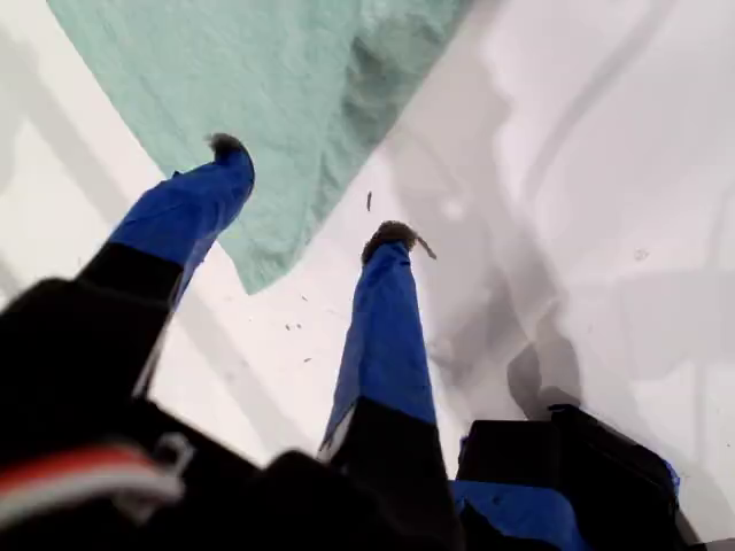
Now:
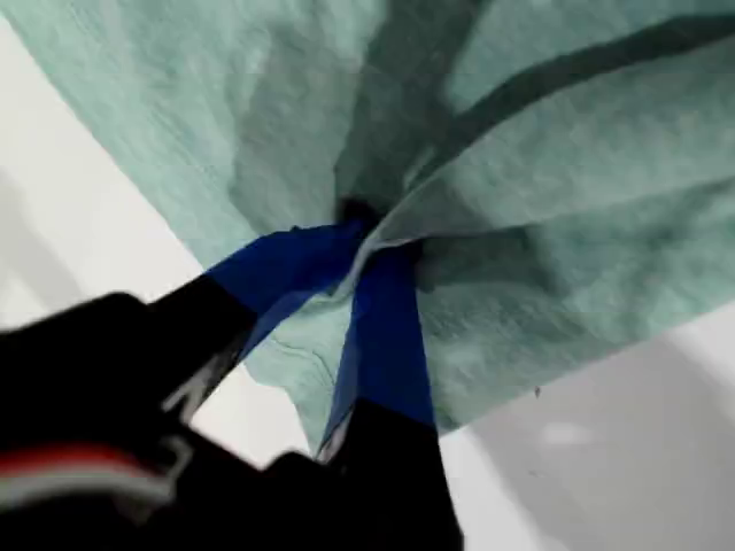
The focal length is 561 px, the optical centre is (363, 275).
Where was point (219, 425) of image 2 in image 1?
[145, 183]
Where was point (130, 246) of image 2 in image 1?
[95, 42]
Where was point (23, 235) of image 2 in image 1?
[23, 51]
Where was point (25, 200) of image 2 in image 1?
[30, 22]
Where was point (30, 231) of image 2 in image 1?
[29, 46]
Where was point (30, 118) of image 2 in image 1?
out of view
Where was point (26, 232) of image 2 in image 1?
[26, 48]
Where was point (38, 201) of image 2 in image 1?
[38, 21]
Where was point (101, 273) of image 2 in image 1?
[74, 69]
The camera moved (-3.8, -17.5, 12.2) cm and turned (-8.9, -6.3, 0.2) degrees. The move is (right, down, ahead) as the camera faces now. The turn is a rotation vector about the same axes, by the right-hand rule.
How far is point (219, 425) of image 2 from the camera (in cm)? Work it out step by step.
In image 1: (145, 183)
Lens distortion: small
With the camera's turn undone = (145, 183) rotated by (8.9, 6.3, -0.2) degrees = (206, 96)
Shift in y = 96 - 425 = -329 px
Pixels from centre = 96 - 275 = -179 px
Depth = (focal length · move down - pixels from centre · move ahead) / shift = (561 · (-17.5) - (-179) · 12.2) / (-329) = (-9817.5 - (-2183.8)) / (-329) = -7633.7 / (-329) = 23.2 cm
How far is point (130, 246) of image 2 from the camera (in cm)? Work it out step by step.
In image 1: (95, 42)
Lens distortion: small
With the camera's turn undone = (95, 42) rotated by (8.9, 6.3, -0.2) degrees = (149, -53)
Shift in y = -53 - 246 = -299 px
Pixels from centre = -53 - 275 = -328 px
Depth = (focal length · move down - pixels from centre · move ahead) / shift = (561 · (-17.5) - (-328) · 12.2) / (-299) = (-9817.5 - (-4001.6)) / (-299) = -5815.9 / (-299) = 19.5 cm
